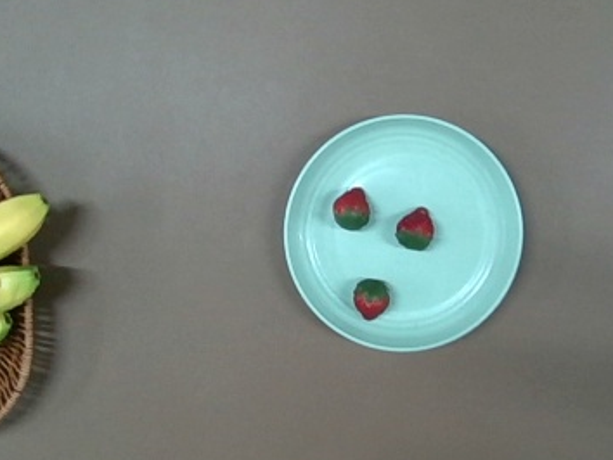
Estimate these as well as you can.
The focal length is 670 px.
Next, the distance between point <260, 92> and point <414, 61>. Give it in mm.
I get 134 millimetres.

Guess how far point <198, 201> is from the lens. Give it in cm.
The depth is 60.0 centimetres.

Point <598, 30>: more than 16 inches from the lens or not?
yep

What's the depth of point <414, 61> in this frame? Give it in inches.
About 22.4 inches from the camera.

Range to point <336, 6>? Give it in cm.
It's 57.1 centimetres away.

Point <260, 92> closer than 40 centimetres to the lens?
nope

